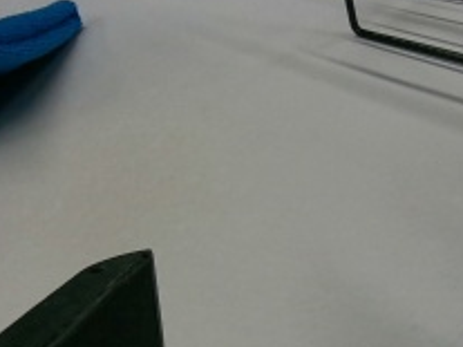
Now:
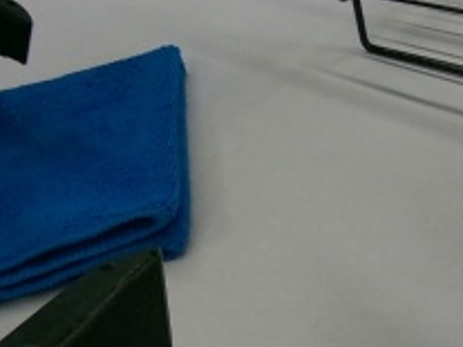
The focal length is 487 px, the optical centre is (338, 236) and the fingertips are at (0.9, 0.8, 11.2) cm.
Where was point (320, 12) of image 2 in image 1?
out of view
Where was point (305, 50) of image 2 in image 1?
[296, 34]
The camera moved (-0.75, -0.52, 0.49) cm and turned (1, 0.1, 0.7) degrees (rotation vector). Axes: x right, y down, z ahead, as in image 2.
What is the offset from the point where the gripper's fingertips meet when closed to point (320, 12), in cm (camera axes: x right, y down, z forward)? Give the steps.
In image 1: out of view, so can't triangulate
Depth by eye ≈ 30.5 cm
Right of the camera = (x - centre x) · depth / focal length = (320 - 338) · 30.5 / 487 = -1.1 cm
Down from the camera = (y - centre y) · depth / focal length = (12 - 236) · 30.5 / 487 = -14.0 cm
From the fingertips = (right, down, depth) - fingertips = (-1.1, -14.0, 30.5) - (0.9, 0.8, 11.2) = (-2.0, -14.8, 19.3) cm
Between the fingers? no
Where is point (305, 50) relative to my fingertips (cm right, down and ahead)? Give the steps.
In image 1: (296, 34)
Lens distortion: small
With the camera's turn undone = (296, 34) rotated by (-1, -0.1, -0.7) degrees = (293, 44)
Shift in x = 293 - 305 = -12 px
Pixels from centre = 293 - 338 = -45 px
Depth = (focal length · move right - pixels from centre · move ahead) / shift = (487 · (-0.75) - (-45) · 0.49) / (-12) = (-365.25 - (-22.05)) / (-12) = -343.2 / (-12) = 28.6 cm
Right of the camera = (x - centre x) · depth / focal length = (305 - 338) · 28.6 / 487 = -1.9 cm
Down from the camera = (y - centre y) · depth / focal length = (50 - 236) · 28.6 / 487 = -10.9 cm
From the fingertips = (right, down, depth) - fingertips = (-1.9, -10.9, 28.6) - (0.9, 0.8, 11.2) = (-2.8, -11.7, 17.4) cm
Between the fingers? no
